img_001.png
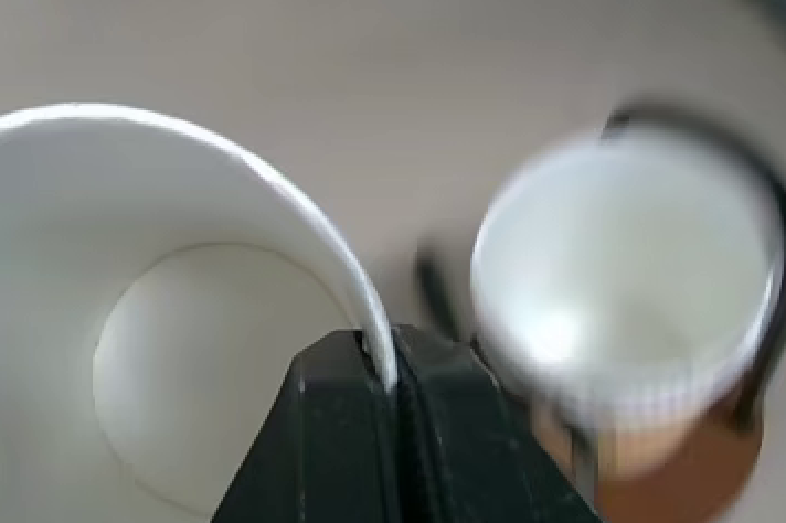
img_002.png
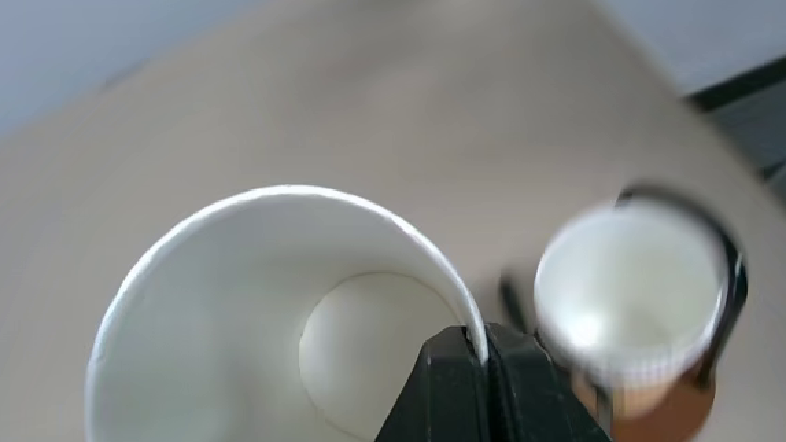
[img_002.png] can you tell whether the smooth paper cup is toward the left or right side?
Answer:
right
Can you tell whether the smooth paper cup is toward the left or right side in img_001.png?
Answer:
right
